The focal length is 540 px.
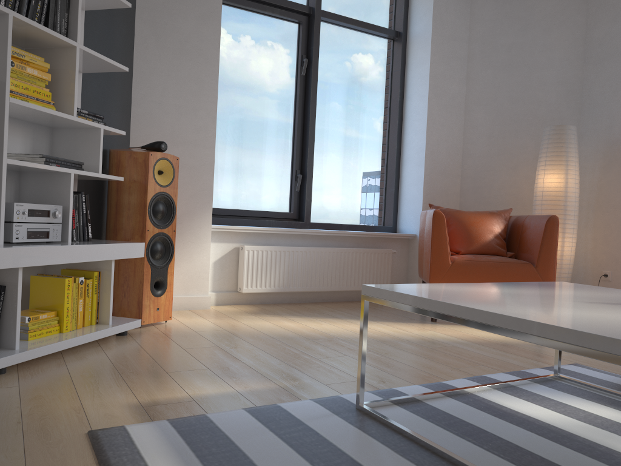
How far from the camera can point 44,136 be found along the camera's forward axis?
9.15 ft

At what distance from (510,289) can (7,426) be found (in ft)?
5.58

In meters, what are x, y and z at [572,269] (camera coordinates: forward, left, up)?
(4.40, -2.15, -0.30)

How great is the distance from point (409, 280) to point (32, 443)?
3.82 metres

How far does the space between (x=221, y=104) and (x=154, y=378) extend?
2723mm

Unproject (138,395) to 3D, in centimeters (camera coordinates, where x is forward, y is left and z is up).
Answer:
(193, 62, -58)

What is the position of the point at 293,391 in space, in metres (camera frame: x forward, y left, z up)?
(2.07, 0.06, -0.61)

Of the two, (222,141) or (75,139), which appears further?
(222,141)

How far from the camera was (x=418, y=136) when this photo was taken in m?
4.89

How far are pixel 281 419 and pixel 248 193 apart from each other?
2929mm

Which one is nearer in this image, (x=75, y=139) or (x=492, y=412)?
(x=492, y=412)

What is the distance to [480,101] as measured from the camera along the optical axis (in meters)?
4.98

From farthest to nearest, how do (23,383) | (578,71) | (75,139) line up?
(578,71)
(75,139)
(23,383)

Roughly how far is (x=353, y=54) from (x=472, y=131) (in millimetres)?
1307

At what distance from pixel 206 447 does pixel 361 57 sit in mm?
4199

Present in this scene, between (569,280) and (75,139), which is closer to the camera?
(75,139)

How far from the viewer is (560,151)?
433cm

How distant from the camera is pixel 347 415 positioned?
179cm

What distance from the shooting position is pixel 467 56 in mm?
5001

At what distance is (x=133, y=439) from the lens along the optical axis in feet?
4.98

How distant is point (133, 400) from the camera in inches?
74.0

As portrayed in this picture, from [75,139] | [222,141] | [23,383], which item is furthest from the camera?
[222,141]

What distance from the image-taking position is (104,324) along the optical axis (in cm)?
274
